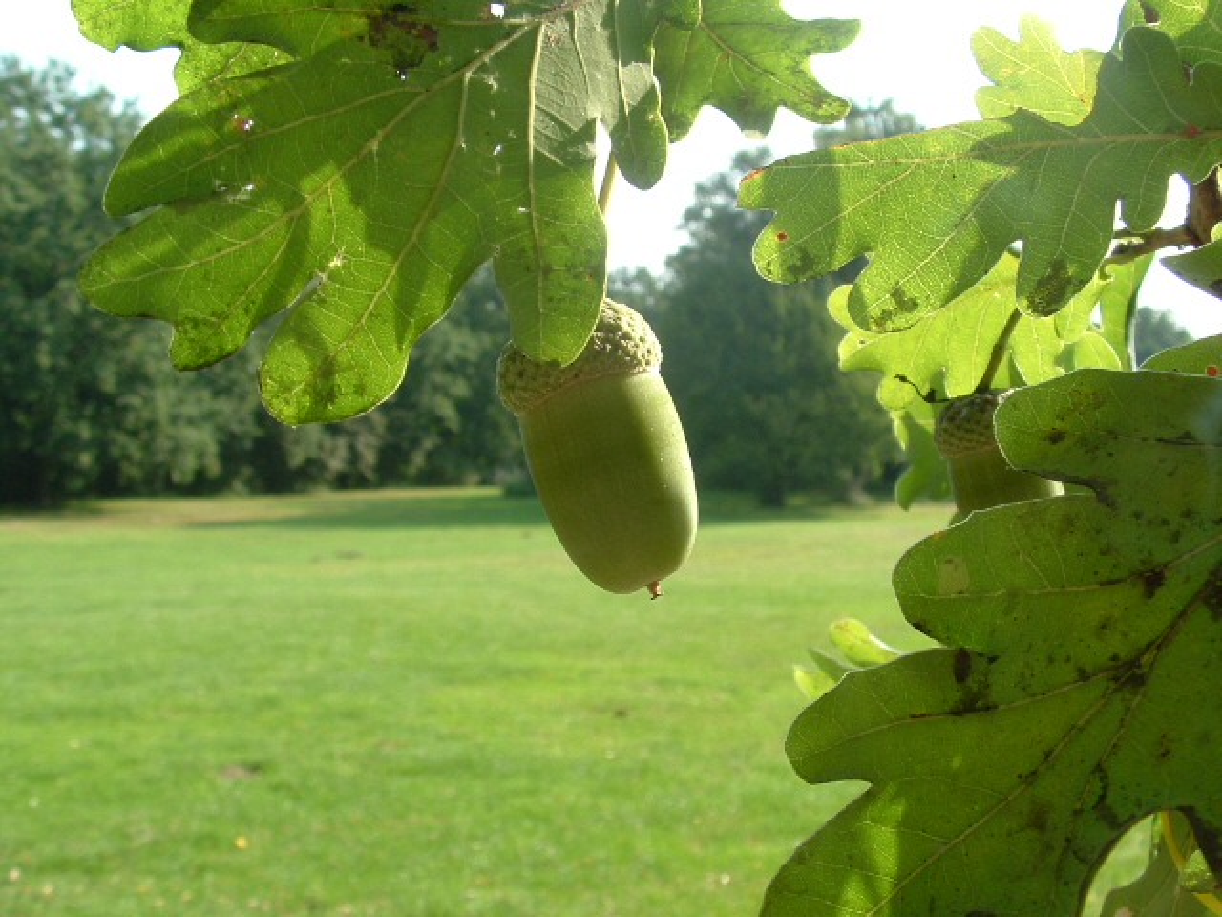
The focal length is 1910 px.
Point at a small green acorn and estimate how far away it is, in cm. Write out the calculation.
Position in the image: (608, 453)
Opposite edges: (604, 300), (653, 595)
Size in pixels = √((653 - 604)² + (595 - 300)²) = 299 px
Actual size ≈ 3.2 cm
Depth = focal length · actual size / size in pixels = 1910 · 3.2 / 299 = 20.4 cm
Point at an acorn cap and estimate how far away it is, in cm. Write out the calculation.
Position in the image: (592, 362)
Opposite edges: (497, 390), (652, 333)
Size in pixels = √((652 - 497)² + (390 - 333)²) = 165 px
Actual size ≈ 1.8 cm
Depth = focal length · actual size / size in pixels = 1910 · 1.8 / 165 = 20.8 cm
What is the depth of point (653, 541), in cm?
20.5
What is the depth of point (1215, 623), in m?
0.169
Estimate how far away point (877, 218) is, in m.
0.186
